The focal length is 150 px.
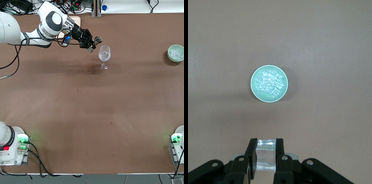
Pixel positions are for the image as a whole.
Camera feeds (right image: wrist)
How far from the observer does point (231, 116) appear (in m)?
0.608

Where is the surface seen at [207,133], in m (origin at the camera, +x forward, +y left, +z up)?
(0.619, 0.309, -0.177)

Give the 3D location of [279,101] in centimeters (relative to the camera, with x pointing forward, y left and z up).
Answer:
(59.6, 0.1, -3.9)

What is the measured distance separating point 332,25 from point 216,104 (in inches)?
21.67

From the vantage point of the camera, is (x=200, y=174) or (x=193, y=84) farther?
(x=193, y=84)

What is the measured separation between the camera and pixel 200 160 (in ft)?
2.092

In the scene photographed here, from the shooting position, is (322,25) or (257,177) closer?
(322,25)

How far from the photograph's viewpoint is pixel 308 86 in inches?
23.10

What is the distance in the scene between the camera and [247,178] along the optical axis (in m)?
0.100

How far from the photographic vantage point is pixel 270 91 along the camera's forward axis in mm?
566

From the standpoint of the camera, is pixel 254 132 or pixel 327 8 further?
pixel 254 132

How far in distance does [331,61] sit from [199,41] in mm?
515

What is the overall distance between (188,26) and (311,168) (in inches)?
26.10

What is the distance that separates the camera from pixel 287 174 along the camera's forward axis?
0.091 m

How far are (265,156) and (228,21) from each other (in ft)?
1.832

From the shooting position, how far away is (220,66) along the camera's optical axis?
57.9 cm

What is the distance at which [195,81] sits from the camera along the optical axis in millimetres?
588
